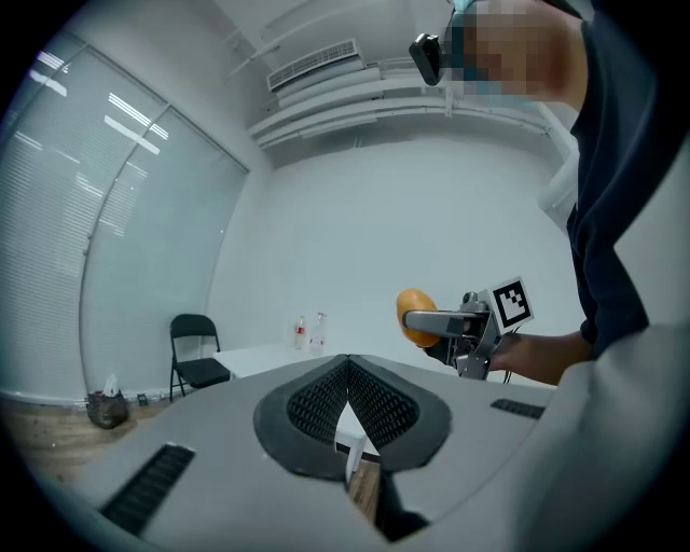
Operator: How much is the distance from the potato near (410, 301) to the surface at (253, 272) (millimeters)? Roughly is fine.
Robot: 1620 mm
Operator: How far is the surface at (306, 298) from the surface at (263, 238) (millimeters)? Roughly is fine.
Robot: 865 mm
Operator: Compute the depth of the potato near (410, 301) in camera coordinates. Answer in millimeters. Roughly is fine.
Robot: 231 mm
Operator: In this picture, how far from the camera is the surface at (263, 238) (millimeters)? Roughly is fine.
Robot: 1568 mm
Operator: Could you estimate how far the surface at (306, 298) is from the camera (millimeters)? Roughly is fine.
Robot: 1212 mm
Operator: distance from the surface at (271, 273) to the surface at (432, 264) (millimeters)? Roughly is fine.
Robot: 1311 mm
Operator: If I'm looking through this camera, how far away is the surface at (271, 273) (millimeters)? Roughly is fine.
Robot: 1402 mm
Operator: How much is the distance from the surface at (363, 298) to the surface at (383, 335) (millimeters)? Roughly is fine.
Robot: 272 mm
